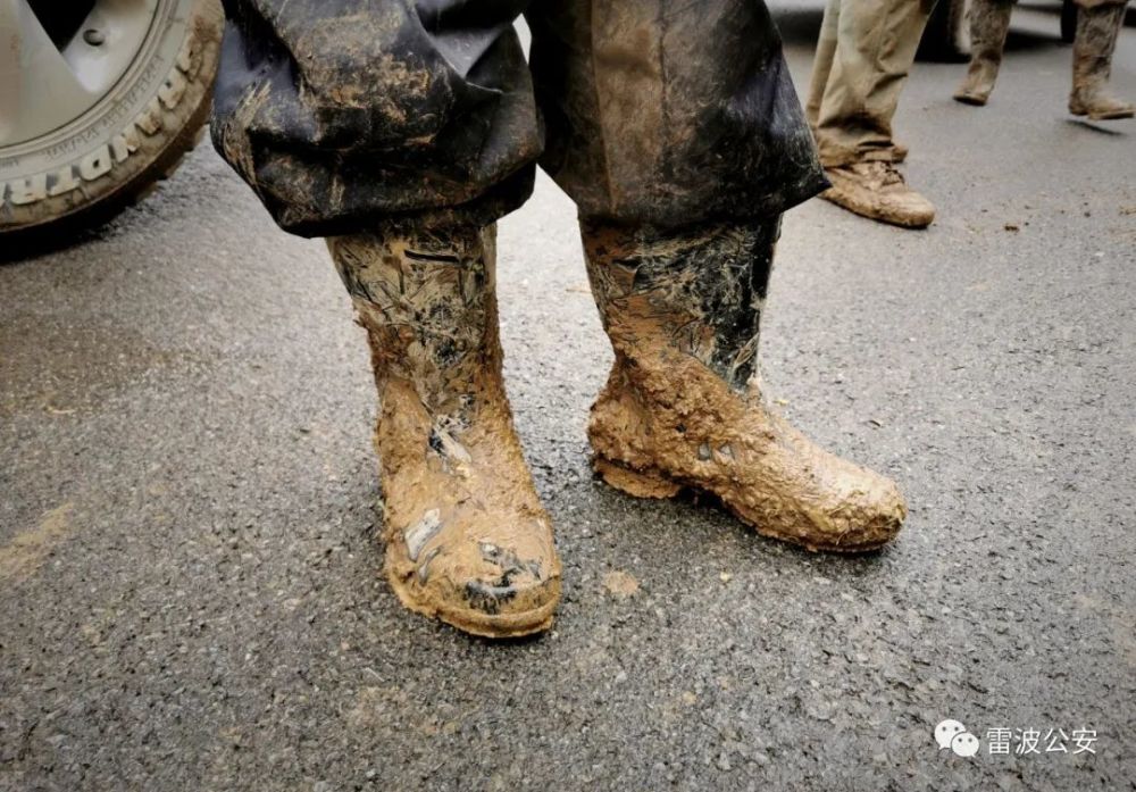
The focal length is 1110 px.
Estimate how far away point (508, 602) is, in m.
0.791
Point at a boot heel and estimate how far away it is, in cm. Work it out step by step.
Location: (635, 480)
Edge pixels: (593, 466), (677, 492)
Size in pixels = √((677 − 593)² + (492 − 466)²) = 88 px
Real size ≈ 7.6 cm
Distance from the camera = focal length × real size ÷ size in pixels = 1110 × 7.6 ÷ 88 = 95.9 cm
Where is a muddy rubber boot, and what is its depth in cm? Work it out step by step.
Location: (450, 435)
Edge pixels: (402, 227), (494, 636)
Size in pixels = √((494 − 402)² + (636 − 227)²) = 419 px
Real size ≈ 31.5 cm
Distance from the camera = focal length × real size ÷ size in pixels = 1110 × 31.5 ÷ 419 = 83.4 cm
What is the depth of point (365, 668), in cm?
79.5
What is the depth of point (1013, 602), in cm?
85.0
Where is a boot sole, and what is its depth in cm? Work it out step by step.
Location: (674, 486)
Edge pixels: (592, 464), (874, 550)
Size in pixels = √((874 − 592)² + (550 − 464)²) = 295 px
Real size ≈ 25.4 cm
Distance from the camera = focal length × real size ÷ size in pixels = 1110 × 25.4 ÷ 295 = 95.6 cm
